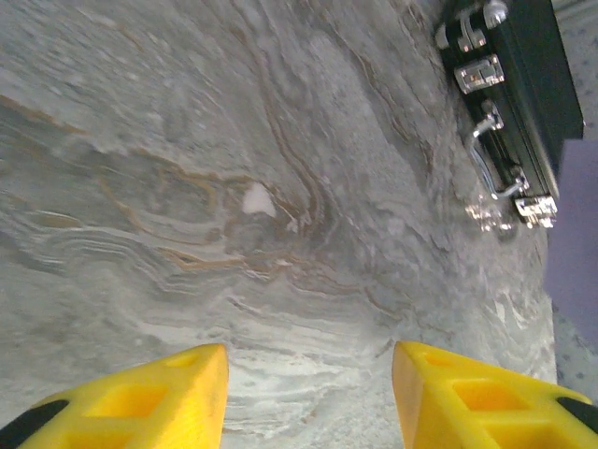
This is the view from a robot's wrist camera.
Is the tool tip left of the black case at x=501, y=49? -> Yes
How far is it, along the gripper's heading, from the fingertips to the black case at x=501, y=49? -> 11.9 in
